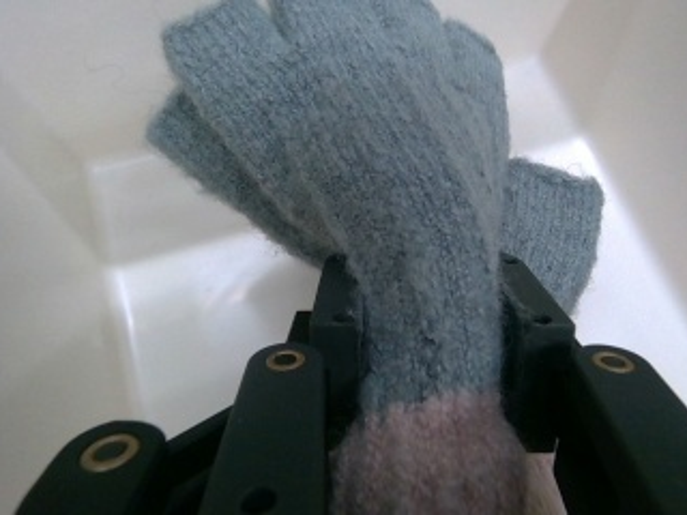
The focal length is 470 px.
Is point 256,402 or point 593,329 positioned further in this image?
point 593,329

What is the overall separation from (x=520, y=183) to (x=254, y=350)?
10.9 centimetres

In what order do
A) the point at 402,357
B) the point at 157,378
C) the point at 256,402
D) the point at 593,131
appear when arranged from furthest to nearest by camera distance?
the point at 593,131 > the point at 157,378 > the point at 402,357 > the point at 256,402

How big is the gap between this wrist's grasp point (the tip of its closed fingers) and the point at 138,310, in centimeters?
11.6

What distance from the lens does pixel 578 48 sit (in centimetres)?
19.7

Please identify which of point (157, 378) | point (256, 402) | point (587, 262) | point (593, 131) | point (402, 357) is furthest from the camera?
point (593, 131)

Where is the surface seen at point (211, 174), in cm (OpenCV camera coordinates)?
(-2.9, -1.8, 10.4)

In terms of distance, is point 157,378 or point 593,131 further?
point 593,131

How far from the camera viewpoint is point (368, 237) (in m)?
0.092

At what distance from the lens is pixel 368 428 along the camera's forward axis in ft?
0.274

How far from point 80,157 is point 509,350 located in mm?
182

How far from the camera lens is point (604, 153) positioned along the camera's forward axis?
7.86 inches

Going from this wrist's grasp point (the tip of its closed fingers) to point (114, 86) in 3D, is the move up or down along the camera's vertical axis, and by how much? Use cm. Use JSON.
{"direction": "up", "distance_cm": 7.0}

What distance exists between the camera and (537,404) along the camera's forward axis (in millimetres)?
78

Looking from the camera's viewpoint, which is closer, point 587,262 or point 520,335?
point 520,335

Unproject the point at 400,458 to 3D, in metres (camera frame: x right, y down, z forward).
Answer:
(0.010, 0.036, 0.082)

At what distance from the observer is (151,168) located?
19.8 centimetres

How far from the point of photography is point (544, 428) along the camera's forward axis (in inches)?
3.11

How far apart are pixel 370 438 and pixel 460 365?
21 millimetres

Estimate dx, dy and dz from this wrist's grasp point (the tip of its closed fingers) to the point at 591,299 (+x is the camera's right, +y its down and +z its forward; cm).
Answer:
(8.1, 0.9, 6.7)

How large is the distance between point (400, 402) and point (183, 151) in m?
0.070

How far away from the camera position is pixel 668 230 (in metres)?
0.180

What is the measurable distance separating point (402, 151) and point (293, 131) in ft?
0.074

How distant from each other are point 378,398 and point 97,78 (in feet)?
0.511

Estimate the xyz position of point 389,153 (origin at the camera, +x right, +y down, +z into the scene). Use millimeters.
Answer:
(9, -20, 91)

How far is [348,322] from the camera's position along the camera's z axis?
8.0cm

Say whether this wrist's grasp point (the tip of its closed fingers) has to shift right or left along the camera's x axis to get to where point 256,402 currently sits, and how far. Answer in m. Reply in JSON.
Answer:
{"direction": "left", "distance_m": 0.030}
